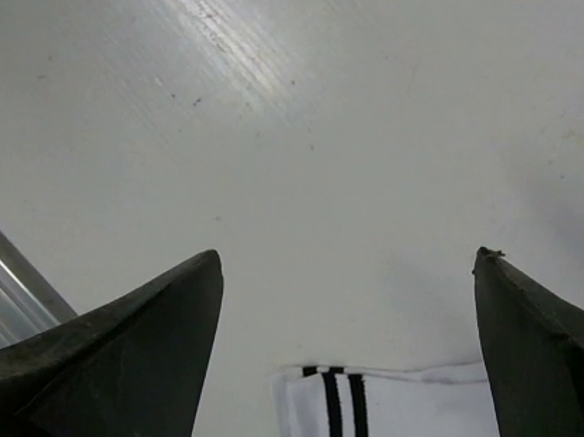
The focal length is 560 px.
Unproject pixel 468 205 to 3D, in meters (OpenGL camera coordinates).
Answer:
(0.103, 0.008, -0.317)

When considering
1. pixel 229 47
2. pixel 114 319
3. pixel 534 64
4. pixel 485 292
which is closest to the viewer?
pixel 114 319

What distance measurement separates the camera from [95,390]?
8.7cm

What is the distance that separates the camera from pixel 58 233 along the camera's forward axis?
411mm

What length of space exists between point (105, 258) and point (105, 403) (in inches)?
12.98

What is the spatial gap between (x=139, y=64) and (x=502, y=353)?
30.4 cm

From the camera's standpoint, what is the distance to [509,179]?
0.306m

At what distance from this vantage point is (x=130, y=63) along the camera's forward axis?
357mm

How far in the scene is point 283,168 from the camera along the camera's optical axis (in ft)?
1.135

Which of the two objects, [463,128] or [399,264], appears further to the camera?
[399,264]

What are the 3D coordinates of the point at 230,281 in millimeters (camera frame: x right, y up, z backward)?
(-39, -41, -380)

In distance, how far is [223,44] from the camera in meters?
0.335

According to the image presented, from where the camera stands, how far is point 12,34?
1.237ft

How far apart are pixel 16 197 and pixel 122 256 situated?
87 mm

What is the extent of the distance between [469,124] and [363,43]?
0.076m

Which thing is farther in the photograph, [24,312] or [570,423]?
[24,312]

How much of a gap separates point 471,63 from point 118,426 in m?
0.264

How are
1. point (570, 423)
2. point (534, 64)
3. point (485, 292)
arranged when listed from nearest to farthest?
point (570, 423) → point (485, 292) → point (534, 64)

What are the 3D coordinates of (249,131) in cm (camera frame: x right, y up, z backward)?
(-2.5, 5.4, -34.6)

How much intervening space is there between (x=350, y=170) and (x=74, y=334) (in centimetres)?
25.1

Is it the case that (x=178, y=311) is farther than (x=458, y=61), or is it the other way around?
(x=458, y=61)

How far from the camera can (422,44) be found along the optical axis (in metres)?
0.300

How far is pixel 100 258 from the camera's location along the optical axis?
40.6 centimetres
